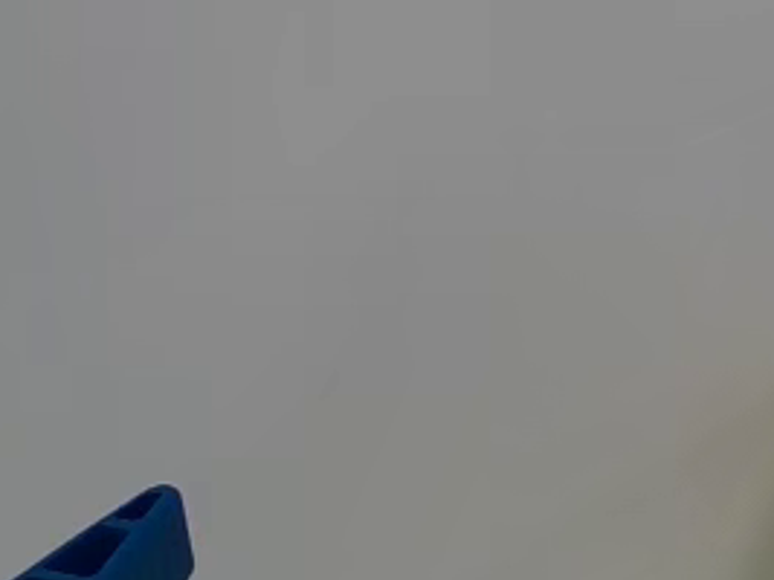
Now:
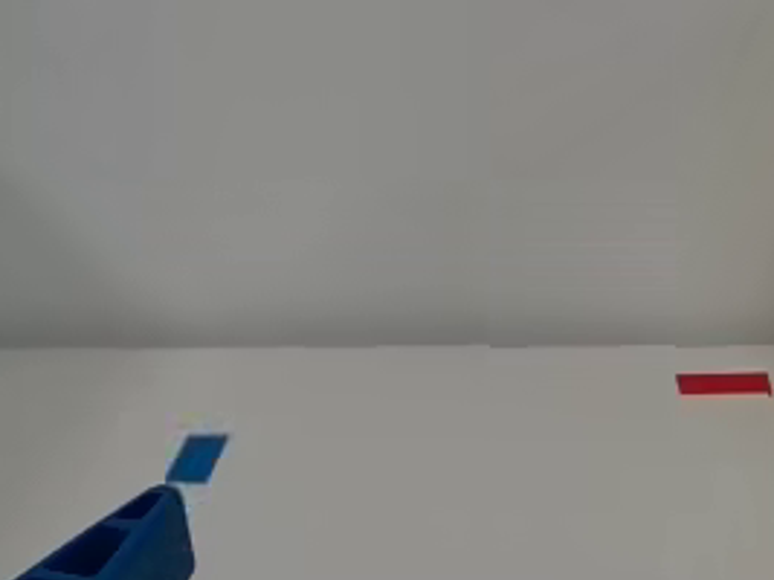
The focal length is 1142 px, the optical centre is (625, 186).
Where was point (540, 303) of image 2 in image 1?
out of view
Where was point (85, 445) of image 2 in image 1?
out of view
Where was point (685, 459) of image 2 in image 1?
out of view
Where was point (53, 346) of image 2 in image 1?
out of view
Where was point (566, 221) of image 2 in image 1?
out of view
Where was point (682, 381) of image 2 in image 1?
out of view
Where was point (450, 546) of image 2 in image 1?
out of view
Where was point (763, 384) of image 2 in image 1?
out of view
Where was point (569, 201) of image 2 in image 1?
out of view
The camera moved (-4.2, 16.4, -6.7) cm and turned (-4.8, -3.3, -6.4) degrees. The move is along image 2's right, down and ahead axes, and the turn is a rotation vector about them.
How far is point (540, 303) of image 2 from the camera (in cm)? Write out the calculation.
Match in image 1: out of view, so can't triangulate
Depth ≈ 60.0 cm
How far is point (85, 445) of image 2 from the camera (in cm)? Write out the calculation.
Match in image 1: out of view, so can't triangulate
Depth ≈ 51.7 cm
